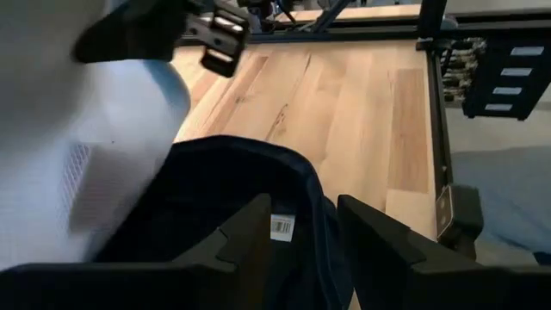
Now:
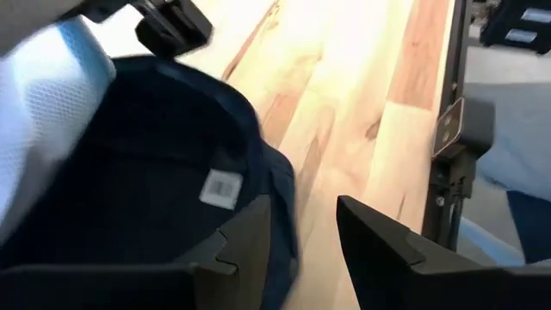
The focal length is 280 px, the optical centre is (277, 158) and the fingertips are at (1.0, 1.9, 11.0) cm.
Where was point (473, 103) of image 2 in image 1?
[459, 191]
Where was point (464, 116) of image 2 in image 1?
[453, 204]
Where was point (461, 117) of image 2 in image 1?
[451, 205]
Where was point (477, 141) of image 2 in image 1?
[470, 224]
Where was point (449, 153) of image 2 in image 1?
[450, 235]
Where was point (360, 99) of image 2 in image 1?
[363, 190]
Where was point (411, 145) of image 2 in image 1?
[416, 228]
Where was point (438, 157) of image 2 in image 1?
[442, 238]
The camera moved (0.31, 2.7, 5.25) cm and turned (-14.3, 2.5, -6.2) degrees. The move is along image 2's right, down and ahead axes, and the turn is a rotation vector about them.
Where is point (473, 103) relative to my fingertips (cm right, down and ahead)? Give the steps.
Match in image 1: (459, 191)
Lens distortion: small
Without the rotation = (459, 191) rotated by (14.3, -2.5, 6.2) degrees = (440, 139)
Parallax in y = 139 - 103 = 36 px
Pixels from centre = 139 - 158 = -19 px
Depth = (focal length * move down - pixels from centre * move ahead) / parallax = (280 * 2.7 - (-19) * 5.25) / 36 = (756 - (-99.75)) / 36 = 855.75 / 36 = 23.8 cm
Right of the camera ~ 16.9 cm
Down from the camera ~ -4.7 cm
From the fingertips = (right, down, depth) - fingertips = (16.9, -4.7, 23.8) - (1.0, 1.9, 11.0) = (15.9, -6.6, 12.8) cm
Would closing now pinch that exact spot? no
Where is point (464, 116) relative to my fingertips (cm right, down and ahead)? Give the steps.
Match in image 1: (453, 204)
Lens distortion: small
Without the rotation = (453, 204) rotated by (14.3, -2.5, 6.2) degrees = (432, 151)
Parallax in y = 151 - 116 = 35 px
Pixels from centre = 151 - 158 = -7 px
Depth = (focal length * move down - pixels from centre * move ahead) / parallax = (280 * 2.7 - (-7) * 5.25) / 35 = (756 - (-36.75)) / 35 = 792.75 / 35 = 22.6 cm
Right of the camera ~ 15.3 cm
Down from the camera ~ -3.4 cm
From the fingertips = (right, down, depth) - fingertips = (15.3, -3.4, 22.6) - (1.0, 1.9, 11.0) = (14.3, -5.3, 11.6) cm
Would closing now pinch that exact spot? no
